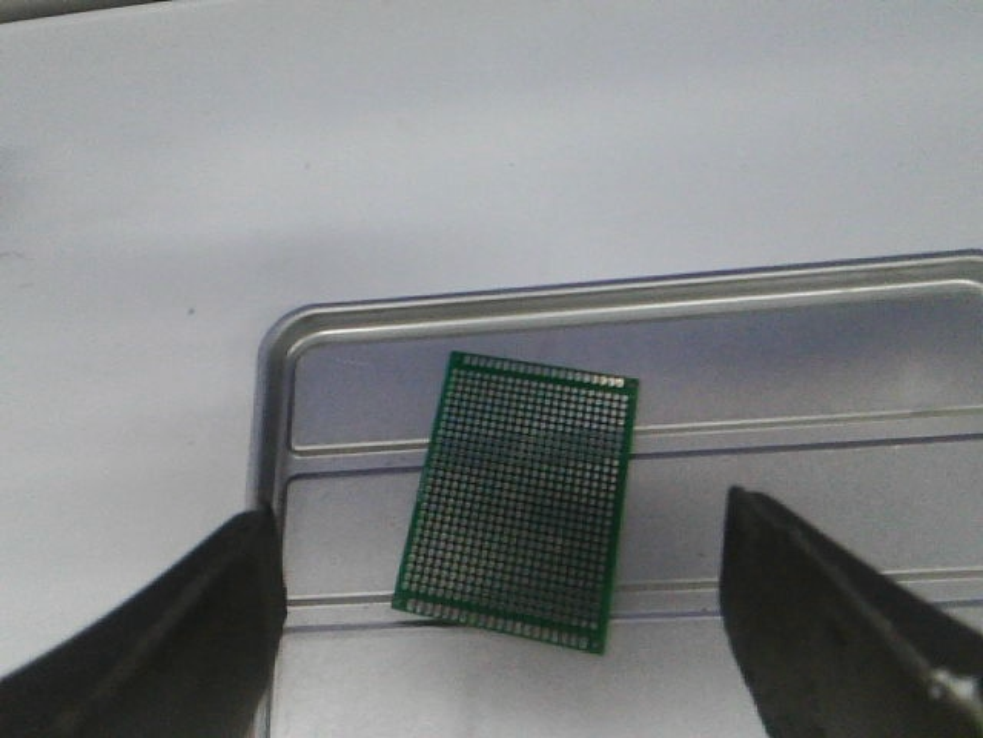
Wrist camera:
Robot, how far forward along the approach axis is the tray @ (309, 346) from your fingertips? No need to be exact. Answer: around 5 inches
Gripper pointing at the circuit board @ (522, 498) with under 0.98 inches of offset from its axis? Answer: no
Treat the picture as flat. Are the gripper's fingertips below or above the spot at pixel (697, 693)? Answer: above
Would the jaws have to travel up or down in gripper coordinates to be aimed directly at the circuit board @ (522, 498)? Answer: down
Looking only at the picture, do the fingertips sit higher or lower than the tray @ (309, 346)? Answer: lower
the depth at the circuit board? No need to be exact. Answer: around 9 inches
